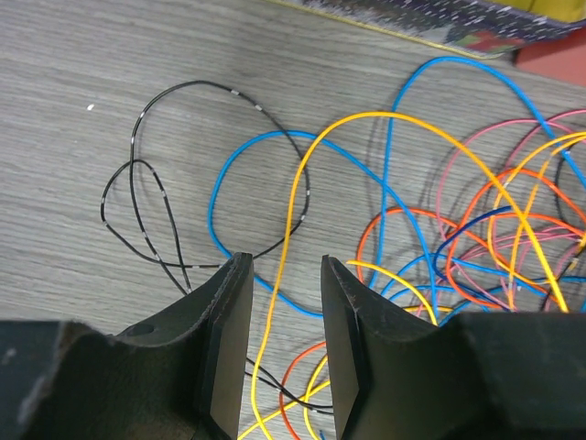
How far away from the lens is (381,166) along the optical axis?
17.6 centimetres

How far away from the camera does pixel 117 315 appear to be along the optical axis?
198mm

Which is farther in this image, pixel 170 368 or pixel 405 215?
pixel 405 215

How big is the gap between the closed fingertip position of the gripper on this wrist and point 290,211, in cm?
3.5

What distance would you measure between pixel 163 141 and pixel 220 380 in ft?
0.42

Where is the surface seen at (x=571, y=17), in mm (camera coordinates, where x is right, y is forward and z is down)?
(93, 119, -68)

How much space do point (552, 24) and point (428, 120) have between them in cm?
6.3

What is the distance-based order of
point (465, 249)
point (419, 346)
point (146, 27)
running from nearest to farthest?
point (419, 346) < point (146, 27) < point (465, 249)

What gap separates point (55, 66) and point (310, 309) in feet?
0.57

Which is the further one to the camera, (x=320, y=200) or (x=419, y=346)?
(x=320, y=200)

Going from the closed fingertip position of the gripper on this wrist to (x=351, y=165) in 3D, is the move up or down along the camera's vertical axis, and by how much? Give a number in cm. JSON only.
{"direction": "up", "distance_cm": 4.6}

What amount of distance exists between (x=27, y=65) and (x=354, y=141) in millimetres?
158

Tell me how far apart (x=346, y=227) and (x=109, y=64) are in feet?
0.45

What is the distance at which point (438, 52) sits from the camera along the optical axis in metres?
0.16

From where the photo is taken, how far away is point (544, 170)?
0.529 feet

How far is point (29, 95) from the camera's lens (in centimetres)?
16.9

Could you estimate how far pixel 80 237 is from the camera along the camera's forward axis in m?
0.19

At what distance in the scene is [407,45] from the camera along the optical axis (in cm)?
16.2

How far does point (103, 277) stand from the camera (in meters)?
0.19

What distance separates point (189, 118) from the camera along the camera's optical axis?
0.563 ft

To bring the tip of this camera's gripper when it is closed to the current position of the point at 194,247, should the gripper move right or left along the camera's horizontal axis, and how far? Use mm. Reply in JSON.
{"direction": "left", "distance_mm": 49}

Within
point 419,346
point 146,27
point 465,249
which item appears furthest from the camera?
point 465,249

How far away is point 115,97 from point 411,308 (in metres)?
0.18

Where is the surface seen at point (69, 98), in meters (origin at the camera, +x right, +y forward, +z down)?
(-0.107, 0.170, -0.059)

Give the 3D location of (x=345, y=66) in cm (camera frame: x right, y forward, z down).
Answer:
(2.4, 16.5, -7.1)

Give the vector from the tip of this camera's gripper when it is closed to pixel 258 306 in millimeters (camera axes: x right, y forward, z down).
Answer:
(-16, 47, 28)
